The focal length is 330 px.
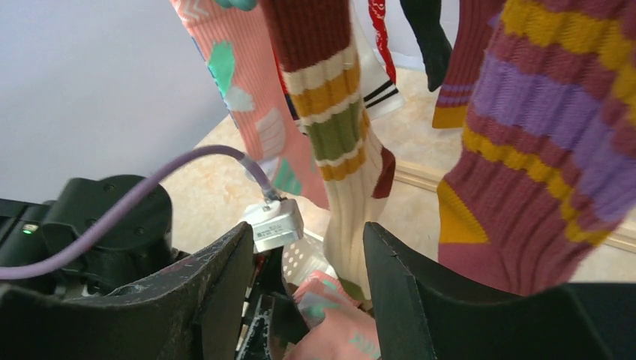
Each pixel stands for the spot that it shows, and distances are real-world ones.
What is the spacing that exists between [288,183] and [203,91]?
0.620m

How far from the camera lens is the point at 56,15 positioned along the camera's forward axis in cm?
55.4

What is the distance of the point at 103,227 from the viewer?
0.193 m

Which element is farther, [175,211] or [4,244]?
[175,211]

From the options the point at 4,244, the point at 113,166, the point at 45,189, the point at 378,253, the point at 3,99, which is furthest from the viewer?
the point at 113,166

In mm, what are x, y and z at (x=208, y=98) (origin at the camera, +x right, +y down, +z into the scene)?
(-277, -211, 817)

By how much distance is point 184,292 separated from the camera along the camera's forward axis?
2.82 inches

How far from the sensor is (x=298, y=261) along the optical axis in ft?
1.639

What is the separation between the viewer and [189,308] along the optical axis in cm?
7.2

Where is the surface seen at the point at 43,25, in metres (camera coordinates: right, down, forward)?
(-0.468, -0.267, 0.547)

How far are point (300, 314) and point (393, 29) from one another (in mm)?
638

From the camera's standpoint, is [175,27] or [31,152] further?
[175,27]

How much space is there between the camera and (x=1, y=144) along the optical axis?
1.834 feet

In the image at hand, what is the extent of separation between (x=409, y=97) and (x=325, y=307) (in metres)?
0.461

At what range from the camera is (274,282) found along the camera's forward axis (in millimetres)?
323

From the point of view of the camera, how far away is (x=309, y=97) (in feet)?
0.516

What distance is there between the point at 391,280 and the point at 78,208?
0.654 ft
